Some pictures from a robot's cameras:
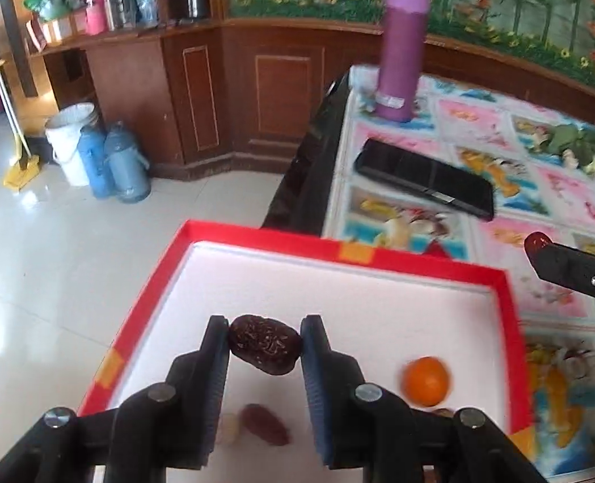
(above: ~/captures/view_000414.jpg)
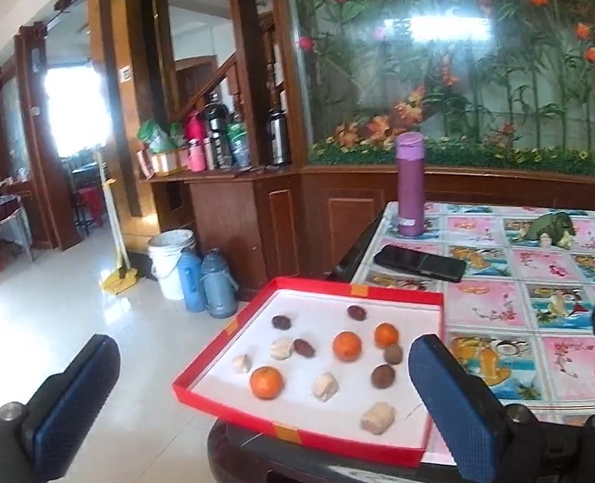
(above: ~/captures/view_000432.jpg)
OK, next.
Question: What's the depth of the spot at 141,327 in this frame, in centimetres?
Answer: approx. 178.8 centimetres

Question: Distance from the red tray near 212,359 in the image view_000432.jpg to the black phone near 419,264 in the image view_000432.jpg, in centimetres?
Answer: approx. 39.3 centimetres

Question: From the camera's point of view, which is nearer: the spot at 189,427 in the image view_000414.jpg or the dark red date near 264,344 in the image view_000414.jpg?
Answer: the spot at 189,427 in the image view_000414.jpg

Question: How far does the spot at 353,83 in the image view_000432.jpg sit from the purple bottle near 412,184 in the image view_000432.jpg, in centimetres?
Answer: approx. 104.5 centimetres

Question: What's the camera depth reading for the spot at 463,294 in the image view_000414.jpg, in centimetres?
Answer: approx. 25.6 centimetres

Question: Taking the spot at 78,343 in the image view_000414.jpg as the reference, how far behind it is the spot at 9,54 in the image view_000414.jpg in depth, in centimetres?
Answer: approx. 23.8 centimetres

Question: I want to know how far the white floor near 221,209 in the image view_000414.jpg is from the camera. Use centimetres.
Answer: approx. 147.3 centimetres

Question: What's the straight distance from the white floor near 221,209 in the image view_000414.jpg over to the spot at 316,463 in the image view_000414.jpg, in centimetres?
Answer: approx. 137.3 centimetres

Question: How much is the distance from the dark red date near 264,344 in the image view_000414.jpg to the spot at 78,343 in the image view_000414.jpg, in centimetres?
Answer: approx. 117.8 centimetres

